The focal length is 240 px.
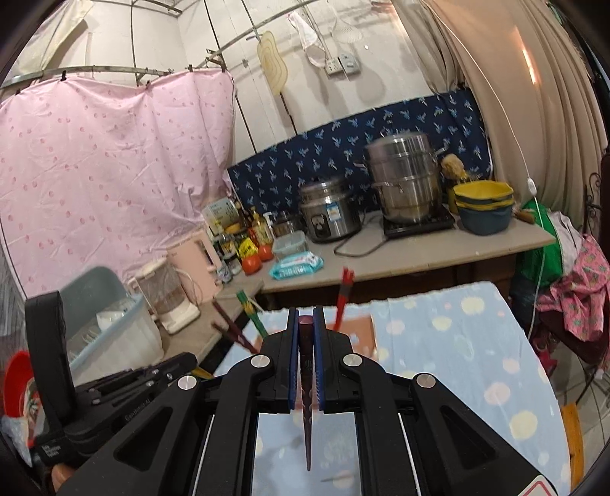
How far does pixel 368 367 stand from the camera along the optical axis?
7.1 centimetres

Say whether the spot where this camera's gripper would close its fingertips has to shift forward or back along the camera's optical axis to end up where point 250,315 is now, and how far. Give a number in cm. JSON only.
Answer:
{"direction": "forward", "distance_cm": 22.8}

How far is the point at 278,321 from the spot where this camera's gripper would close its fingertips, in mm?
528

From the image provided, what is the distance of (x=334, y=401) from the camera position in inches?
2.43

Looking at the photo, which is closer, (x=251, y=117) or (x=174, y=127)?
(x=174, y=127)

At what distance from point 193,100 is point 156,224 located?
718mm

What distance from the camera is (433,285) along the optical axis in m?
0.737

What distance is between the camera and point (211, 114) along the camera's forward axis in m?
1.090

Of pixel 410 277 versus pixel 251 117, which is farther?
pixel 251 117

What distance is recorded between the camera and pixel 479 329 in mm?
370

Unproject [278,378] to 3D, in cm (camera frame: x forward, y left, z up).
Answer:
(7.2, 1.0, -4.1)

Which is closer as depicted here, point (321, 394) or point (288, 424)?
point (321, 394)

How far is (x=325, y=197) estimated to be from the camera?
954 millimetres

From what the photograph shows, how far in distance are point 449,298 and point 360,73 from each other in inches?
46.46

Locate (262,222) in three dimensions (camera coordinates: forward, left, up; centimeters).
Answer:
(122.5, 23.2, 18.2)

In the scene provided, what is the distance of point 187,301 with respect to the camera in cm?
75.3

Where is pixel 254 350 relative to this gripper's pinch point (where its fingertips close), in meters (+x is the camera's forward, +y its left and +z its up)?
(0.202, 0.080, -0.105)

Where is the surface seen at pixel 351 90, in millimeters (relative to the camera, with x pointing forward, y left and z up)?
(1022, -240, 891)

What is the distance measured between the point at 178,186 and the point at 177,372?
43.63 inches

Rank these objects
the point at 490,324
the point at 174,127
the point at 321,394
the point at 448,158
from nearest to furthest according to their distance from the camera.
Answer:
the point at 321,394
the point at 490,324
the point at 448,158
the point at 174,127

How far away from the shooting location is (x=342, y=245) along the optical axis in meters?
0.957

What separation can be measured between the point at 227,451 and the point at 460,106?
1.281 meters

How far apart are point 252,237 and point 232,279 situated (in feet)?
0.923

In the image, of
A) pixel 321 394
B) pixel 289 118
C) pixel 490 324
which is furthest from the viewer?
pixel 289 118

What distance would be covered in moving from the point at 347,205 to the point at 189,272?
679 mm

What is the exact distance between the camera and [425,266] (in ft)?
2.046

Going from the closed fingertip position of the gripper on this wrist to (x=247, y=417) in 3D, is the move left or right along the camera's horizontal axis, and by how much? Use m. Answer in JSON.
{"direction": "left", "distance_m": 0.017}
